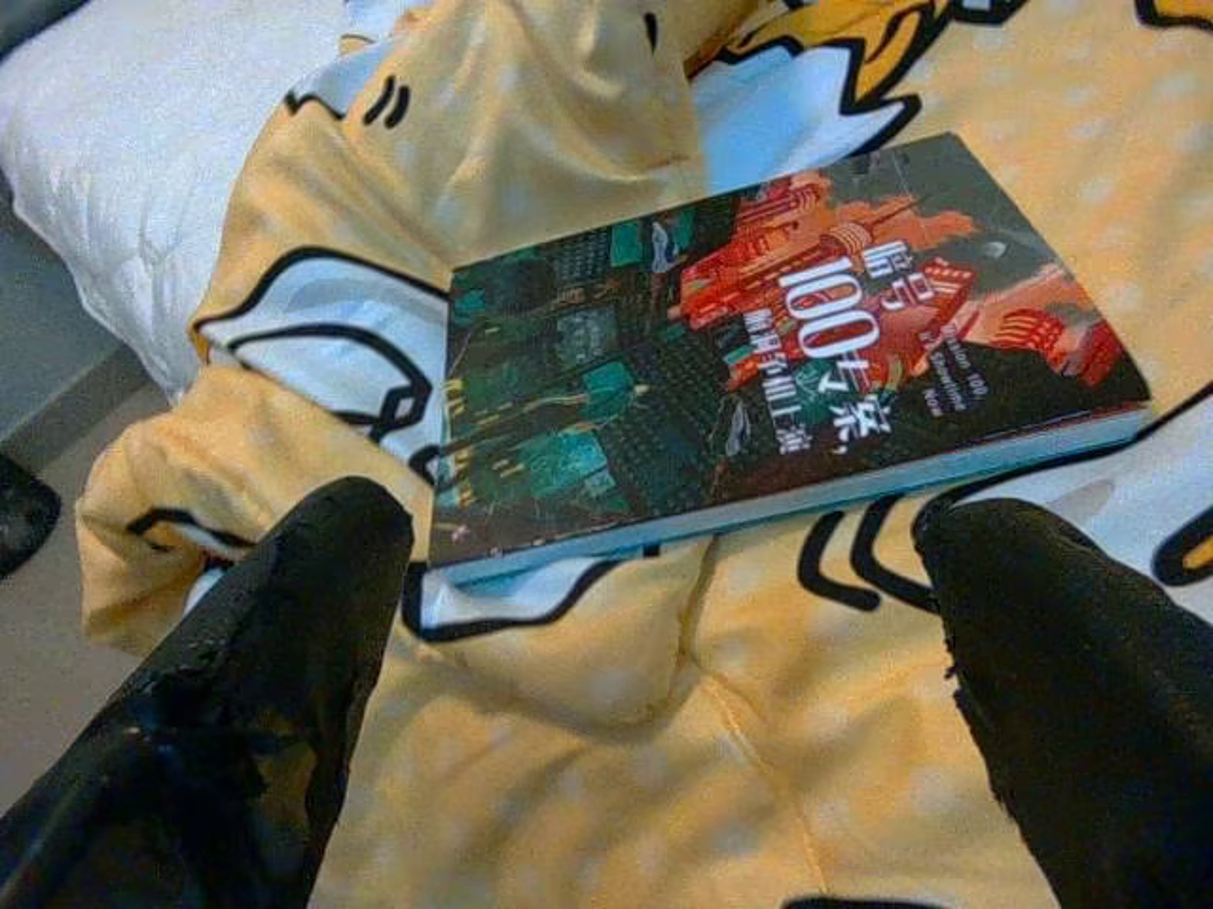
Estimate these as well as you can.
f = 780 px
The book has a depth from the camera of 232 mm.
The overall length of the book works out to 194 mm.
